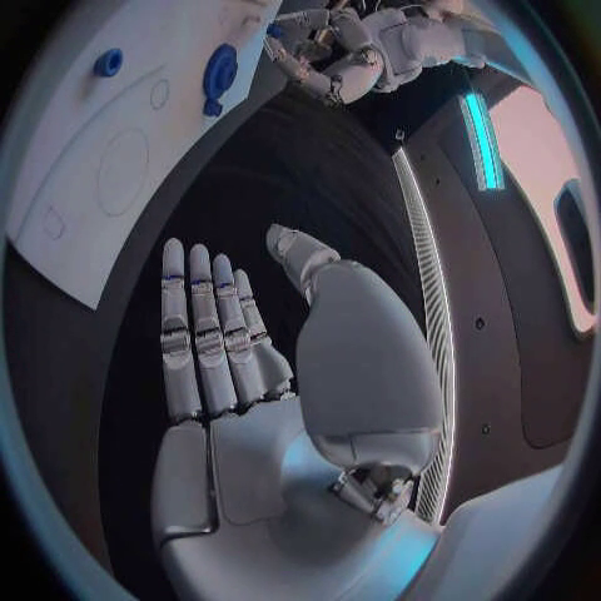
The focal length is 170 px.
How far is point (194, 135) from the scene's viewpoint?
16.5 centimetres

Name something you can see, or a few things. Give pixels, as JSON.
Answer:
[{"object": "small blue ring", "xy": [109, 60]}, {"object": "board", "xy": [75, 188]}]

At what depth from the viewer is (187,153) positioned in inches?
6.76
